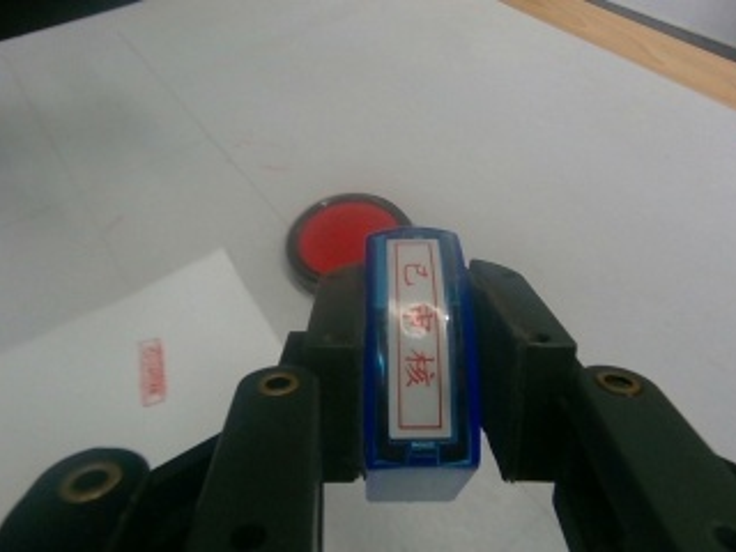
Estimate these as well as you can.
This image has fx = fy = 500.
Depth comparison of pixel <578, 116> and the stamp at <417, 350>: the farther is pixel <578, 116>.
